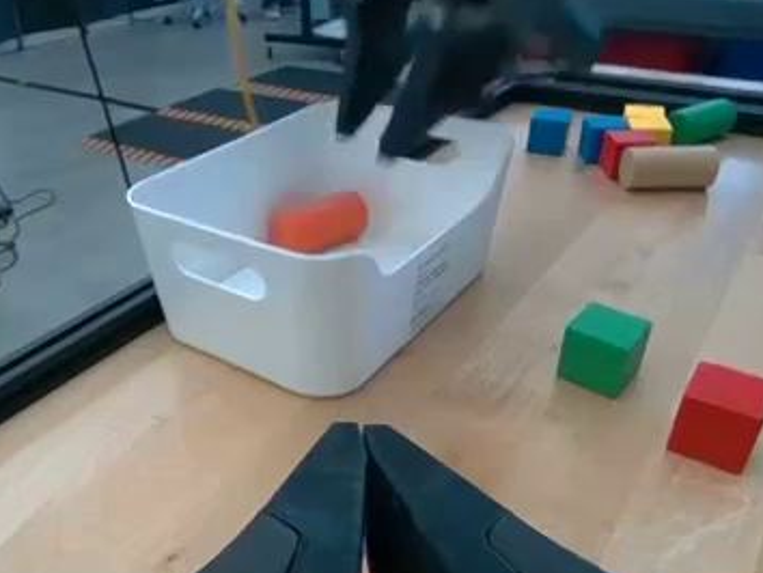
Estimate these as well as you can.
If you edit the photo so the green cube at x=606, y=334 and the red cube at x=723, y=414 trade places, would the red cube at x=723, y=414 then be on the right or left of the green cube at x=606, y=334?
left

If I drag the green cube at x=606, y=334 straight away from the red cube at x=723, y=414, which way does it move in the image, left or right?
left

